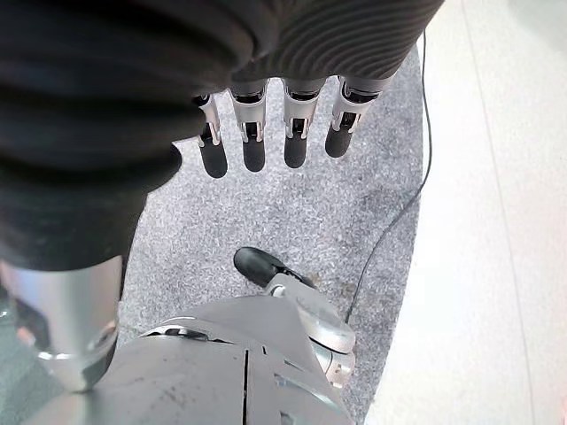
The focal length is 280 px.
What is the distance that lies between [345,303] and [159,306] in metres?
0.42

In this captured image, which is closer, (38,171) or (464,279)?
(38,171)

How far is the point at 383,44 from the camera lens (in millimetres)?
88

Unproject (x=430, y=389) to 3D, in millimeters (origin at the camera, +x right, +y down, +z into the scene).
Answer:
(350, 356, 620)

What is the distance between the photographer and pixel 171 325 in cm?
17.9

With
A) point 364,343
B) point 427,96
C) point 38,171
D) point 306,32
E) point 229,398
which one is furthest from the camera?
point 427,96

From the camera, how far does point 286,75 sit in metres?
0.10

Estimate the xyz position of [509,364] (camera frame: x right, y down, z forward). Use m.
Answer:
(0.539, 0.309, 0.631)

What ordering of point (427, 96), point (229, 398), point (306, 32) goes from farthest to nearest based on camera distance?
point (427, 96), point (229, 398), point (306, 32)

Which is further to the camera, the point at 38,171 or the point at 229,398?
the point at 229,398

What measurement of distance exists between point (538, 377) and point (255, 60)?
90.4 cm

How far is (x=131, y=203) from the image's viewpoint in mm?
61

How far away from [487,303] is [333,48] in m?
0.78

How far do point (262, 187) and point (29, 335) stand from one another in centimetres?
63.2

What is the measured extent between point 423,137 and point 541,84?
0.42 m

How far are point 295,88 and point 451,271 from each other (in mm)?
704

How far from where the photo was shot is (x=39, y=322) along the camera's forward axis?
0.204ft

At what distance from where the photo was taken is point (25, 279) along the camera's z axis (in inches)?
2.19

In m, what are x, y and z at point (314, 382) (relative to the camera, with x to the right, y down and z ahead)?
(0.024, 0.086, 0.157)

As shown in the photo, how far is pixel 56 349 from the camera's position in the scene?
69 mm

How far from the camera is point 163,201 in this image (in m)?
0.67

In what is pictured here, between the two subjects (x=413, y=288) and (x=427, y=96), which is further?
(x=427, y=96)

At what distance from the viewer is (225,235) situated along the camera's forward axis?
66.0 centimetres
